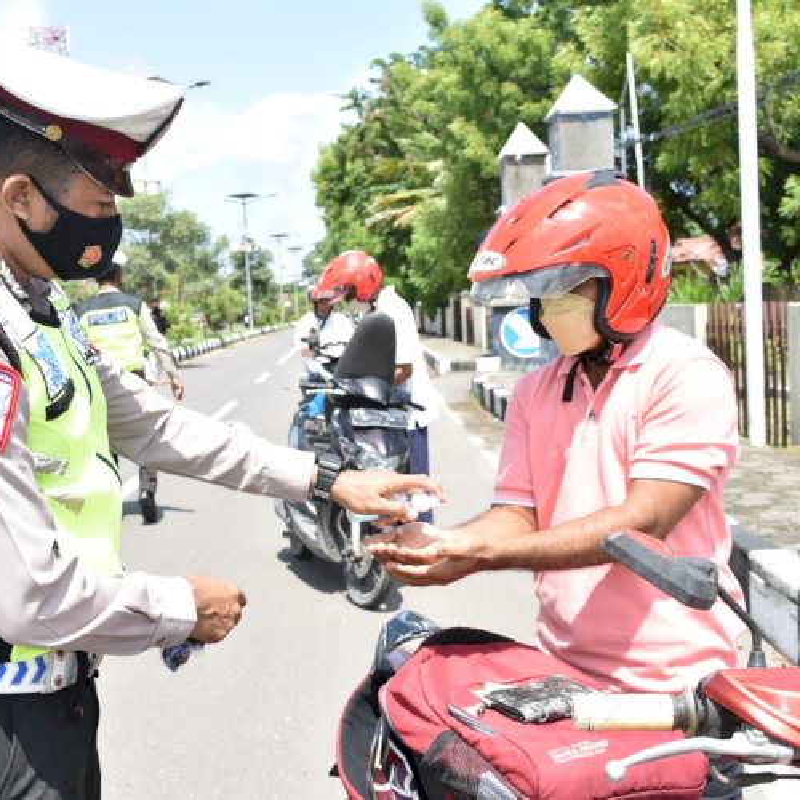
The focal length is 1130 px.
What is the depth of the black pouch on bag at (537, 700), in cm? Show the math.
Edges: (487, 706), (592, 689)
Real span ≈ 15.1 cm
Span in the image = sqrt((592 - 487)^2 + (706 - 689)^2) = 106 px
Distance from the camera = focal length * real span / span in the image = 1130 * 15.1 / 106 = 161.0 cm
